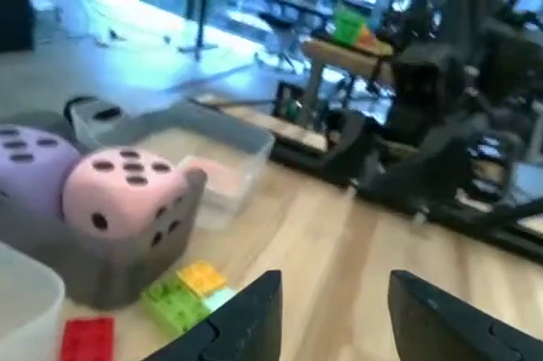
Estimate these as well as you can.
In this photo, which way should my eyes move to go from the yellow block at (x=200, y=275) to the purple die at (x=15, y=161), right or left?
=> Left.
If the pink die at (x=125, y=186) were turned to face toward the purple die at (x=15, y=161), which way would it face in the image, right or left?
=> Left.
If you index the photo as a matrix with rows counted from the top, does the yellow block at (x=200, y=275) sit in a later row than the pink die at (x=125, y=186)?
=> Yes.
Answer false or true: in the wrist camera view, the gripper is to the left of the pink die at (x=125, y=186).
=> False.
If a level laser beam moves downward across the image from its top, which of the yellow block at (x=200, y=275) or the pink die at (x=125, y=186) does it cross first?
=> The pink die.
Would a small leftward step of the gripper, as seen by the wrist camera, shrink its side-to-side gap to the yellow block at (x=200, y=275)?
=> Yes.
